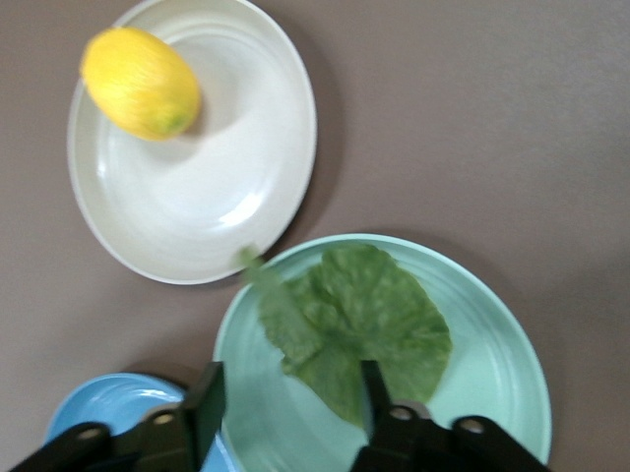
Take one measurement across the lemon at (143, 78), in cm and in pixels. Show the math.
Actual span ≈ 5.8 cm
Opposite edges: (107, 115), (173, 49)
Span in pixels = √((173 - 107)² + (115 - 49)²) = 93 px
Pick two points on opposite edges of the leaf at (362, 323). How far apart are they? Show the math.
Actual span ≈ 9.2 cm
Opposite edges: (283, 353), (430, 299)
Span in pixels = √((430 - 283)² + (353 - 299)²) = 157 px
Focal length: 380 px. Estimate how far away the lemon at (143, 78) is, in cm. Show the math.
Distance = focal length · actual span / span in pixels = 380 · 5.8 / 93 = 23.7 cm
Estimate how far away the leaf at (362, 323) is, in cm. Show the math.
Distance = focal length · actual span / span in pixels = 380 · 9.2 / 157 = 22.3 cm
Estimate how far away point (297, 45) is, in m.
0.259
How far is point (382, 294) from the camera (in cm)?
22.3
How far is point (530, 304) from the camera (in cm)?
22.2
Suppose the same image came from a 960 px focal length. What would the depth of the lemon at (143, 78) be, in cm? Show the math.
Distance = focal length · actual span / span in pixels = 960 · 5.8 / 93 = 59.9 cm
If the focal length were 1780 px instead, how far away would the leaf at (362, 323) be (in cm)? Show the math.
Distance = focal length · actual span / span in pixels = 1780 · 9.2 / 157 = 104.3 cm
